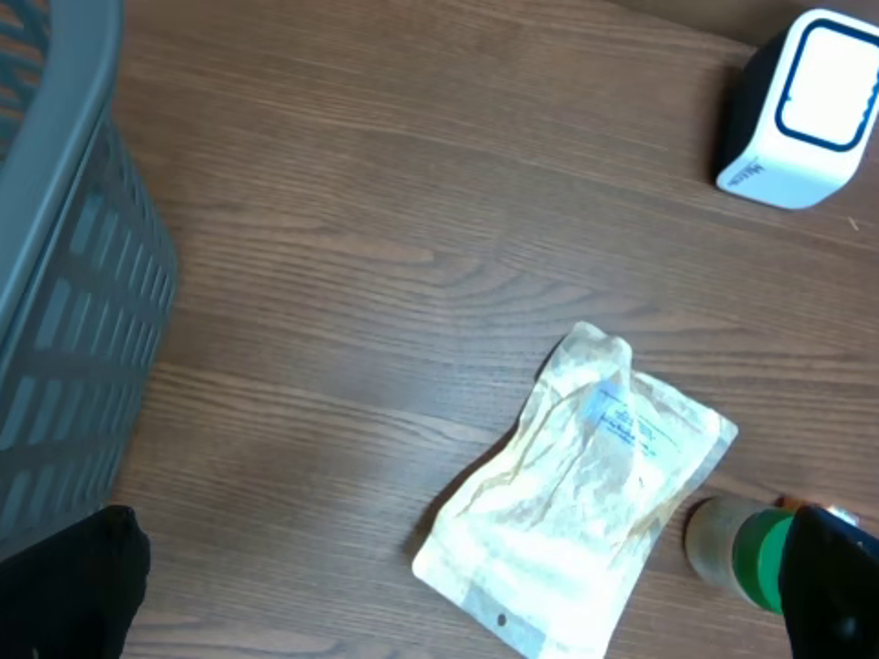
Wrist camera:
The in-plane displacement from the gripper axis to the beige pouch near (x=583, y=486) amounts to 10.4 centimetres to the right and 21.0 centimetres down.
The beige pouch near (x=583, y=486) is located 34.8 centimetres from the end effector's fingertips.
